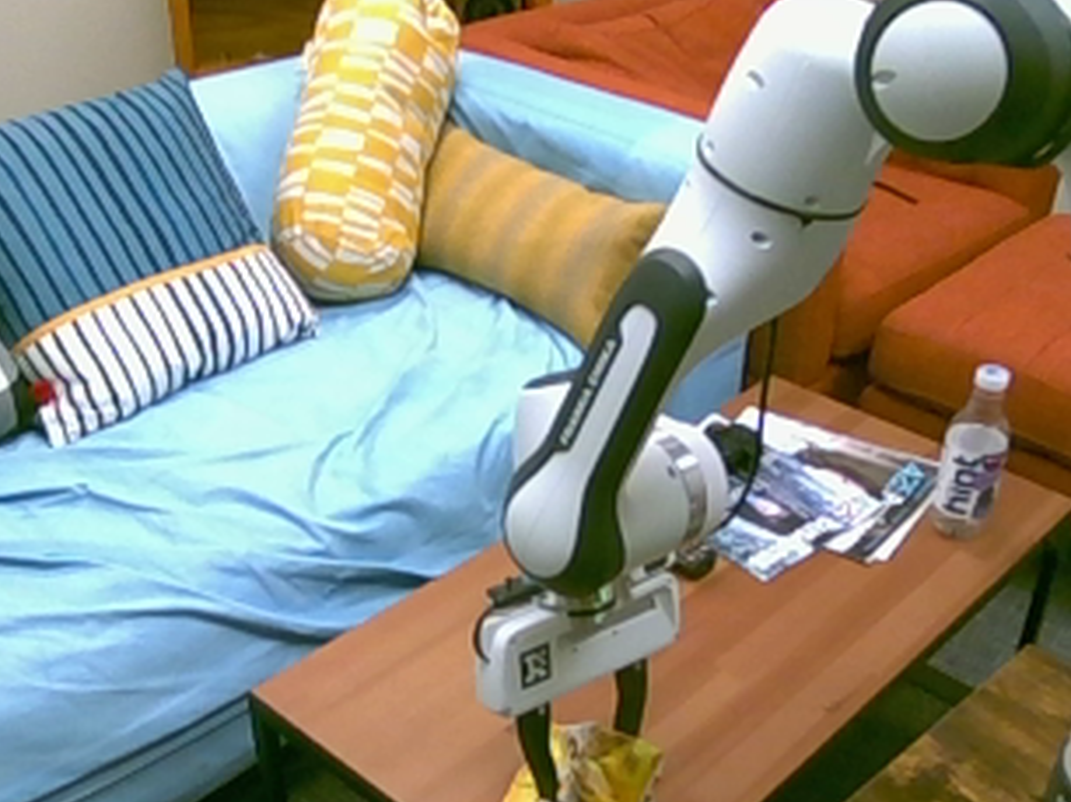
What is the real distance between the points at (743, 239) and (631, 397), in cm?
11.8
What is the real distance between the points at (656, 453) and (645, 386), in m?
0.117
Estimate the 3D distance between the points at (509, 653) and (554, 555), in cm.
15.2
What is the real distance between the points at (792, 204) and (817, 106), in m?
0.058
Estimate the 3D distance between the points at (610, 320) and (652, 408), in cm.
6.1
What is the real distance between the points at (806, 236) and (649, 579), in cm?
36.6
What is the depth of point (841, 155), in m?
0.809
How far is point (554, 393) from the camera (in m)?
1.030
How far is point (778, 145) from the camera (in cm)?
80.9
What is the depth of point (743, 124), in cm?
81.8
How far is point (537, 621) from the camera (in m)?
1.074
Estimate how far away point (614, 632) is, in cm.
113.2
